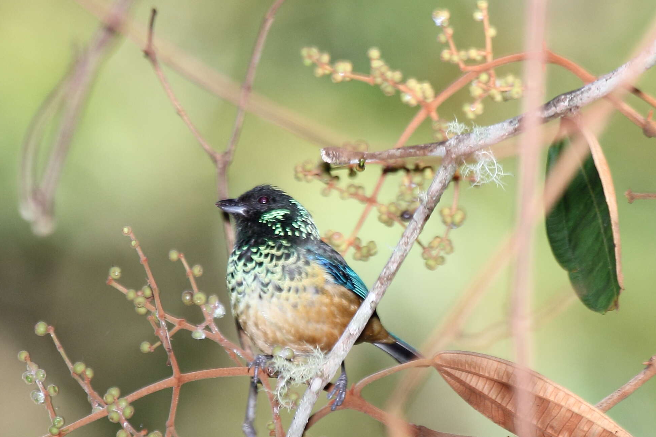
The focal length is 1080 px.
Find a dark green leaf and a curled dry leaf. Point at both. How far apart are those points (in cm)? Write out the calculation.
Dark green leaf: at (585, 236), depth ≈ 41.6 cm
Curled dry leaf: at (554, 416), depth ≈ 35.9 cm
Offset across the image ≈ 6.7 cm
Depth offset = 41.6 - 35.9 = 5.7 cm
Distance = sqrt(offset across the image^2 + depth offset^2) = sqrt(6.7^2 + 5.7^2) = 8.8 cm
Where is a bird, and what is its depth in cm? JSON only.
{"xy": [295, 283], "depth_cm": 47.1}
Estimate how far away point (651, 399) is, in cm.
60.8
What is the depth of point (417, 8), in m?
0.685
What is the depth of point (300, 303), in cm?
46.6
